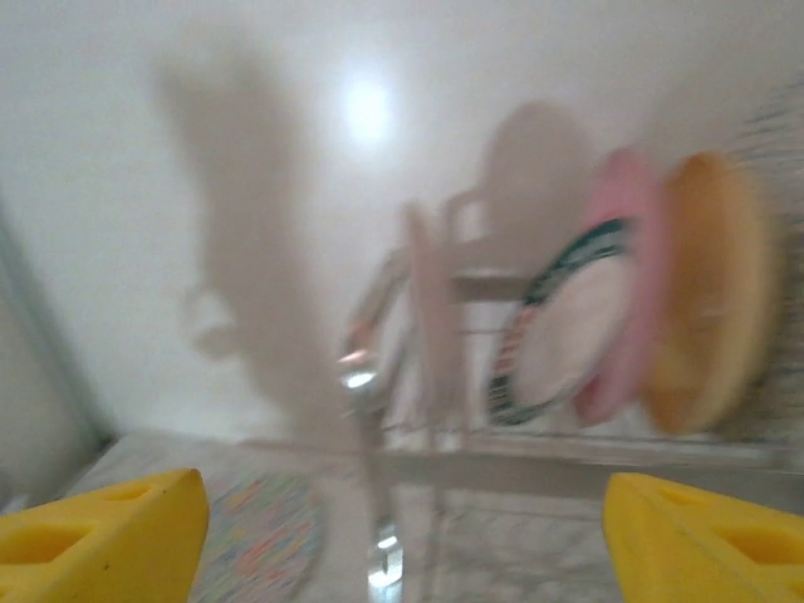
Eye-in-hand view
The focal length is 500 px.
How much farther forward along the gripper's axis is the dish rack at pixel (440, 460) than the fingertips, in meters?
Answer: 0.163 meters.
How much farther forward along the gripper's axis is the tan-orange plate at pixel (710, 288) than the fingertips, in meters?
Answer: 0.186 meters.
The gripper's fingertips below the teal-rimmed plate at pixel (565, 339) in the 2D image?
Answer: Yes.
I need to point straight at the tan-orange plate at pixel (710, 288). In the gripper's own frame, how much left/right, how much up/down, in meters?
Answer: 0.170 meters to the right; 0.034 meters down.
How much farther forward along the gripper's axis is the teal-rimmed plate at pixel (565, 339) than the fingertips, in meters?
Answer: 0.263 meters.
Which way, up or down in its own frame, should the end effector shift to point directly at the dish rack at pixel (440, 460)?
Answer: Down.
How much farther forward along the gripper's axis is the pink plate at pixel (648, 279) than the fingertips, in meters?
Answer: 0.173 meters.
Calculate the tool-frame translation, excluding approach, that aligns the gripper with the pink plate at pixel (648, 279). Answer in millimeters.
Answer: 128 millimeters to the right; 24 millimeters down.
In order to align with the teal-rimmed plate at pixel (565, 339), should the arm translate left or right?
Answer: Right.
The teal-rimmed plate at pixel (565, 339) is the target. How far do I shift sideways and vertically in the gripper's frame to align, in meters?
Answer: 0.122 meters to the right; 0.109 meters down.
